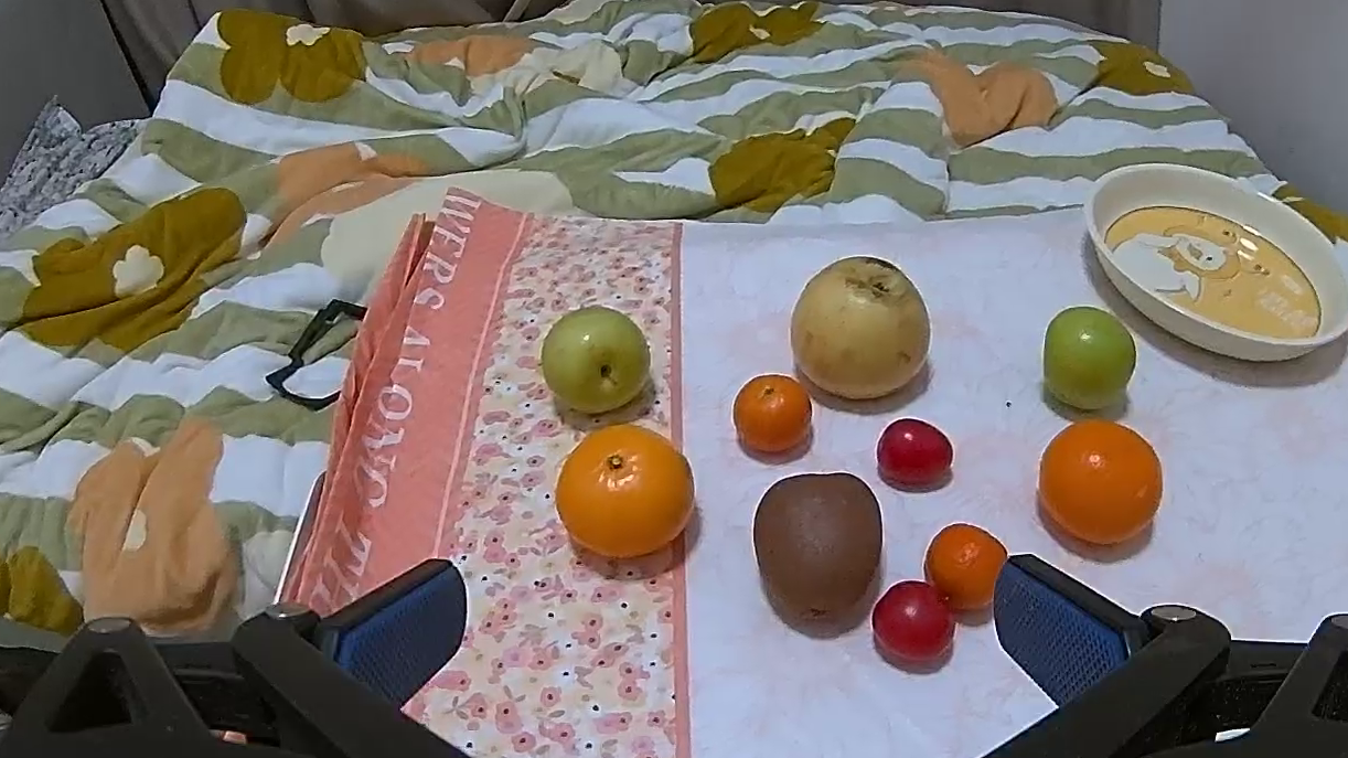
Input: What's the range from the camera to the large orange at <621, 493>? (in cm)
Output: 33.1 cm.
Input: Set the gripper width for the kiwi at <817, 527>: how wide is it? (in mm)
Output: 50 mm.
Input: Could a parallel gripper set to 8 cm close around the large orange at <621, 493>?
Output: Yes.
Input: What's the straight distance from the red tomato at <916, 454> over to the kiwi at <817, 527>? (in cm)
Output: 7.1 cm.
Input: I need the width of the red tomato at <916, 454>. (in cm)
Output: 3.5 cm.
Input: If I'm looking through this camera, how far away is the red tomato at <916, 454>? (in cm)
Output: 36.5 cm.
